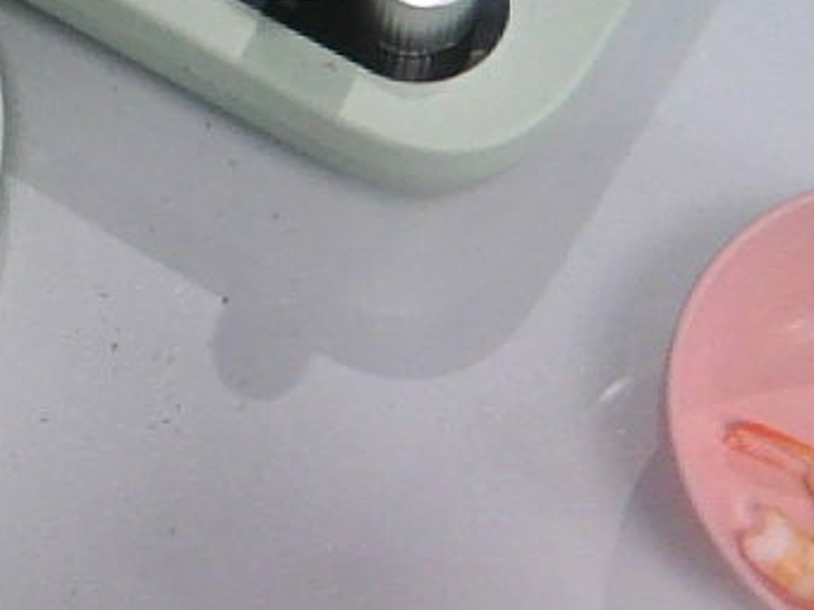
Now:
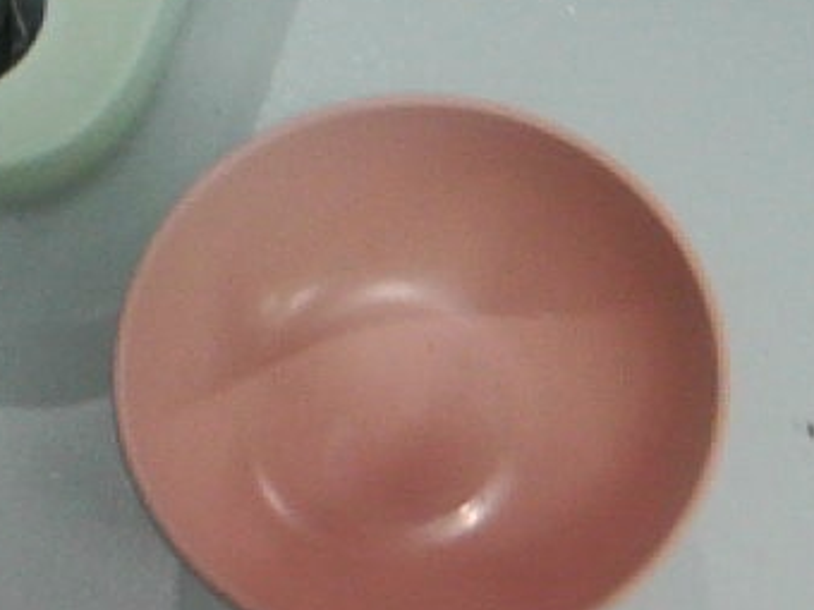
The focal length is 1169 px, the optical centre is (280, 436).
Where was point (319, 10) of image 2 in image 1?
[701, 90]
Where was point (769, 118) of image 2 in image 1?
out of view
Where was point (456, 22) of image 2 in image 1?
out of view
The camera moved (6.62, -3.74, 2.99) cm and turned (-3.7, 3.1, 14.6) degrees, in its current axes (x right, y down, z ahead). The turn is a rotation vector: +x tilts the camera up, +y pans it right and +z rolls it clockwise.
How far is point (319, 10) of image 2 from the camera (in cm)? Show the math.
Same point in image 1: (701, 90)
Lens distortion: small
Without the rotation = (701, 90) rotated by (3.7, -3.1, -14.6) degrees = (530, -76)
Shift in x = 530 - 319 = 211 px
Pixels from centre = 530 - 280 = 250 px
Depth = (focal length * move right - pixels from centre * move ahead) / shift = (1169 * 6.62 - 250 * 2.99) / 211 = (7738.78 - 747.5) / 211 = 6991.28 / 211 = 33.1 cm
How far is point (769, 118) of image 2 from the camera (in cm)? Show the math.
Same point in image 1: out of view, so can't triangulate
Estimated depth ~ 32.7 cm
